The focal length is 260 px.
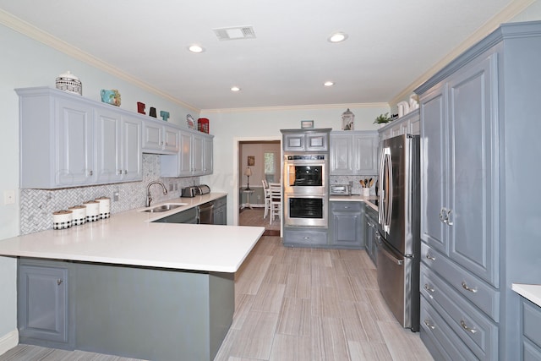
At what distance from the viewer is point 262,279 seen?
11.3 feet

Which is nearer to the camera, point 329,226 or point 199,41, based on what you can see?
point 199,41

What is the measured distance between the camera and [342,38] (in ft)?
7.96

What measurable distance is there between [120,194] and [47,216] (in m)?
0.99

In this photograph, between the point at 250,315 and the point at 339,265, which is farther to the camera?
the point at 339,265

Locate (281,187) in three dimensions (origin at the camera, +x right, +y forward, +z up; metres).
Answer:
(0.22, 4.93, -0.13)

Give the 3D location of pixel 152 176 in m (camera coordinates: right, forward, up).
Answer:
(-1.86, 4.03, 0.07)

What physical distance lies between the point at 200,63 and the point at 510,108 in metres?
2.88

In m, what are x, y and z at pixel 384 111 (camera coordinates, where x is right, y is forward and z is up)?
(2.23, 5.00, 1.36)

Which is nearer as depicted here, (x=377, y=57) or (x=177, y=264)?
(x=177, y=264)

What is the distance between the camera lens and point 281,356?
2.02m

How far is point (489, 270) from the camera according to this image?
4.46 feet

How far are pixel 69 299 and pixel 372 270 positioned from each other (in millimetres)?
3525

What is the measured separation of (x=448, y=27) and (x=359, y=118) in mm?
2836

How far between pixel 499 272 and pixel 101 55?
3.84 meters

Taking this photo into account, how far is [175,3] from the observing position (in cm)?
194

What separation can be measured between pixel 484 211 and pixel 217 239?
1.75m

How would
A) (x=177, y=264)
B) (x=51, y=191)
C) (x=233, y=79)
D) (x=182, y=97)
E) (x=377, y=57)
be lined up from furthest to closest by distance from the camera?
1. (x=182, y=97)
2. (x=233, y=79)
3. (x=377, y=57)
4. (x=51, y=191)
5. (x=177, y=264)

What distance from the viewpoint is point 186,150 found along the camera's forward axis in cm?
442

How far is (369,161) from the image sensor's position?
4.79 meters

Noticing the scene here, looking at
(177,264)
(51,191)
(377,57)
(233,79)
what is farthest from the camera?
(233,79)

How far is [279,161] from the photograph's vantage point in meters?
9.66

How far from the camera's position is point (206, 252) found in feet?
5.69
